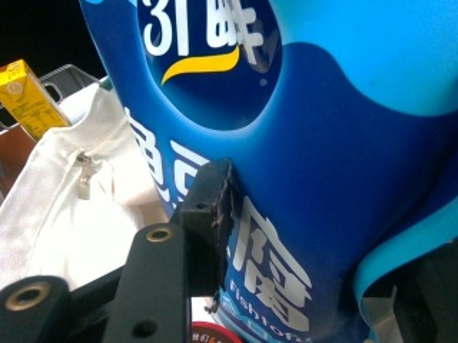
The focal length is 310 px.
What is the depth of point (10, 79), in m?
0.343
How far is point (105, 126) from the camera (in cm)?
22.3
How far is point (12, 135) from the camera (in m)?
0.362
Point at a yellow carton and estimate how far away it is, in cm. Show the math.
Position in the image: (17, 89)
Edges: (10, 112), (43, 87)
Span in pixels = √((43 − 10)² + (112 − 87)²) = 41 px
Physical span ≈ 4.6 cm
Distance from the camera = focal length × physical span / span in pixels = 310 × 4.6 / 41 = 34.8 cm
